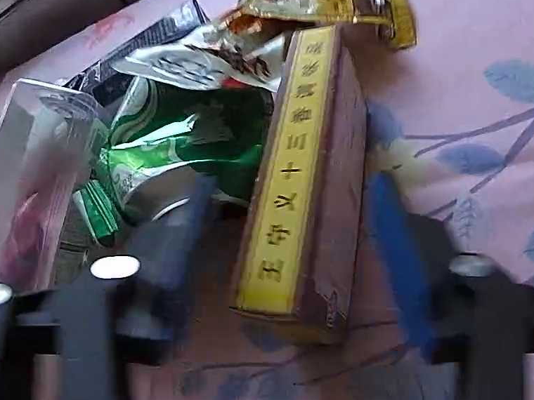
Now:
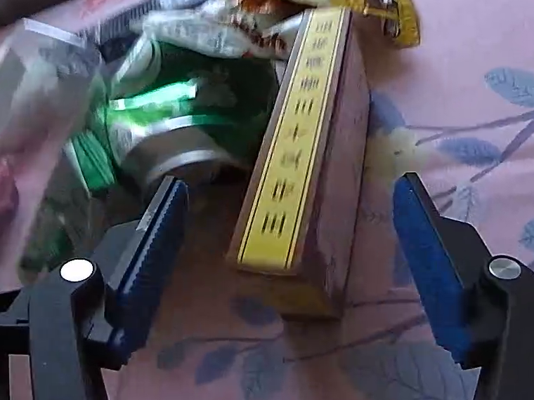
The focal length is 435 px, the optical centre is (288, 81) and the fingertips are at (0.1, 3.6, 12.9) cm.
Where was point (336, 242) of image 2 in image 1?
[337, 266]
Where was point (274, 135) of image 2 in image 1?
[269, 163]
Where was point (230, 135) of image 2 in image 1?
[227, 171]
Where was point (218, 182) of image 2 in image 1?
[220, 219]
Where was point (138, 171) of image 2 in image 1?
[141, 215]
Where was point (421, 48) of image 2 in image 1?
[418, 48]
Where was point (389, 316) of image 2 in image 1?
[392, 336]
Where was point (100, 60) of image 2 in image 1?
[97, 105]
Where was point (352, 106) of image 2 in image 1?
[347, 123]
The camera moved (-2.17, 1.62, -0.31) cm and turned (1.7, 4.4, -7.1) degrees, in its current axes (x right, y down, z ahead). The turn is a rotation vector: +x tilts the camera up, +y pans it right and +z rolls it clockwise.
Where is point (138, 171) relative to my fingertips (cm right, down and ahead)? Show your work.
Match in image 1: (141, 215)
Lens distortion: too large to triangulate
Depth ≈ 16.0 cm
Right of the camera ≈ -5.9 cm
Down from the camera ≈ 3.5 cm
From the fingertips = (right, down, depth) - fingertips = (-5.9, 3.5, 16.0) - (0.1, 3.6, 12.9) = (-6.0, -0.1, 3.1) cm
Would closing now pinch that exact spot? no
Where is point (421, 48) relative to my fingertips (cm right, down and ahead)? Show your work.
Match in image 1: (418, 48)
Lens distortion: small
With the camera's turn undone = (418, 48) rotated by (-1.7, -4.4, 7.1) degrees = (384, 75)
Shift in x = 384 - 421 = -37 px
Pixels from centre = 384 - 288 = 96 px
Depth = (focal length · move right - pixels from centre · move ahead) / shift = (435 · (-2.17) - 96 · (-0.31)) / (-37) = (-943.95 - (-29.76)) / (-37) = -914.19 / (-37) = 24.7 cm
Right of the camera ≈ 7.8 cm
Down from the camera ≈ -1.9 cm
From the fingertips = (right, down, depth) - fingertips = (7.8, -1.9, 24.7) - (0.1, 3.6, 12.9) = (7.7, -5.5, 11.8) cm
Would closing now pinch that exact spot? no
